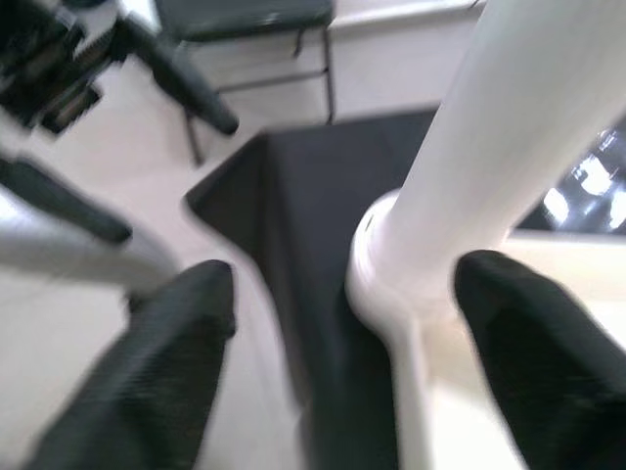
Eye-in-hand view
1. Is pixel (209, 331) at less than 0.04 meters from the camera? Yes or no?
no
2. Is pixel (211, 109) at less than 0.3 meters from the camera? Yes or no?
yes
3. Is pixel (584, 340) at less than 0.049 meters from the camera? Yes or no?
no
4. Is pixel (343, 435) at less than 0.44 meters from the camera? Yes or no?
yes
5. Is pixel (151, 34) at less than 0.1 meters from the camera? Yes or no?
no
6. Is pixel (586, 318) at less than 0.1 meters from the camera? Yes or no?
yes
